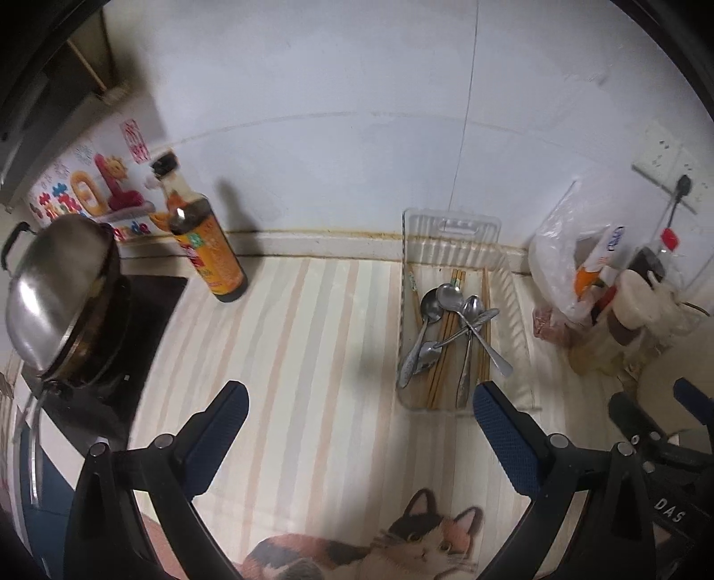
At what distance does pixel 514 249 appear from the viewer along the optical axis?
37.5cm

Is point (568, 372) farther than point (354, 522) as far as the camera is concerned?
Yes

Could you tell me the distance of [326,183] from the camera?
0.33m

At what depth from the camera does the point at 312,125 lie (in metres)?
0.26

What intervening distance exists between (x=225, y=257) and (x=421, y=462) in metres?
0.36

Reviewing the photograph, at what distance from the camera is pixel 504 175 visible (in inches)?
11.01

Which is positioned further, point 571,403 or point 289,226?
point 289,226

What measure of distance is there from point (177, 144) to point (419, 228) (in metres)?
0.38

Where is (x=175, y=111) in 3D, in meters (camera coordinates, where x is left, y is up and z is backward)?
(0.242, 0.250, -0.230)

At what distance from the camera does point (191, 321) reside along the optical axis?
1.243 ft

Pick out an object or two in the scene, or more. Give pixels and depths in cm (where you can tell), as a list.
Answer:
- tray [451, 232]: 37.4 cm
- wok [58, 290]
- sauce bottle [205, 250]: 30.6 cm
- striped counter [313, 357]: 34.2 cm
- chopsticks [449, 353]: 33.2 cm
- spoons [431, 304]: 36.2 cm

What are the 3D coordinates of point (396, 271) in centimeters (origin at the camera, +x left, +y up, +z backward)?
(-5.6, 4.7, -41.3)

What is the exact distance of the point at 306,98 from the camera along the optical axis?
0.23 metres

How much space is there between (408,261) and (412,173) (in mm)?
148

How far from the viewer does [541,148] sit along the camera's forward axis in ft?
0.76

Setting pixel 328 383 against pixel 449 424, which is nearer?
pixel 449 424

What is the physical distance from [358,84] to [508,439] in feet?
1.02

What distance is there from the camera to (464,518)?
0.22m
